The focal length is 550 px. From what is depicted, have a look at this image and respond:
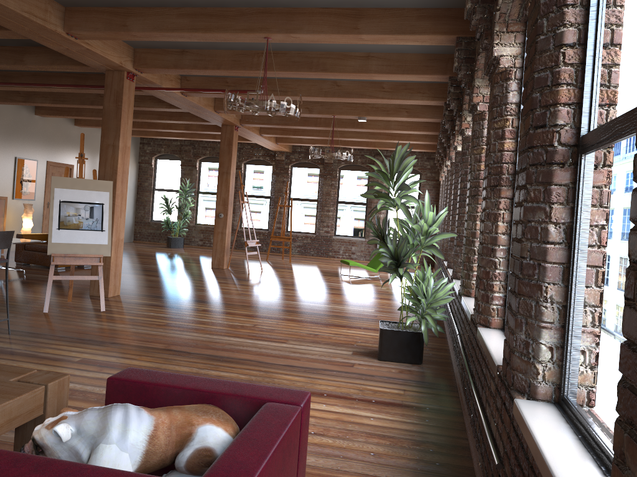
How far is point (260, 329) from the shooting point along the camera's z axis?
6.20 m

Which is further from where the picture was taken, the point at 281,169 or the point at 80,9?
the point at 281,169

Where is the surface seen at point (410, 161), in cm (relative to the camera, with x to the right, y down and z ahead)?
(86, -49, 518)

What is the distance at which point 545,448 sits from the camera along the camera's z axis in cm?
171

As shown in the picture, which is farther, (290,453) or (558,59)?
(558,59)

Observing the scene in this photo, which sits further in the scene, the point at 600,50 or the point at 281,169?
the point at 281,169

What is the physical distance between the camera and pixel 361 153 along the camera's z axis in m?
16.1

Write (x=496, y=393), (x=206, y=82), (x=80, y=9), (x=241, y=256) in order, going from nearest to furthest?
(x=496, y=393) → (x=80, y=9) → (x=206, y=82) → (x=241, y=256)

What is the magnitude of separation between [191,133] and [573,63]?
13767 millimetres

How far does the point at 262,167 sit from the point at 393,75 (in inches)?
409

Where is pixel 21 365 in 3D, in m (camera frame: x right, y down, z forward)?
(-2.32, 1.19, 4.31)

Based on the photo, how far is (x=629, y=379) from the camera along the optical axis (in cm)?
108

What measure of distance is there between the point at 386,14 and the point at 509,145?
236cm

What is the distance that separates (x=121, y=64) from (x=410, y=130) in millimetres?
5913

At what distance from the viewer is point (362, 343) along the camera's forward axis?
5897 millimetres

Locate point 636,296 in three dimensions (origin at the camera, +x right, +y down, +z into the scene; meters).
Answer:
(0.61, 0.16, 1.05)

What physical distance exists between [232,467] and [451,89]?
19.1 feet

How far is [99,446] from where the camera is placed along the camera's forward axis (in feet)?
6.01

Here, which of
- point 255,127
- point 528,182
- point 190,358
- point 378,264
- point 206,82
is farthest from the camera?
point 255,127

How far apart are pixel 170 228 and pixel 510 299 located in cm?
1500

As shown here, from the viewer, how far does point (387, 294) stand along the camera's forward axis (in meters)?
9.80

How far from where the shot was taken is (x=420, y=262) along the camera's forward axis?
15.8 metres

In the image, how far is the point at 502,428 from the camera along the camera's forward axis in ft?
7.93
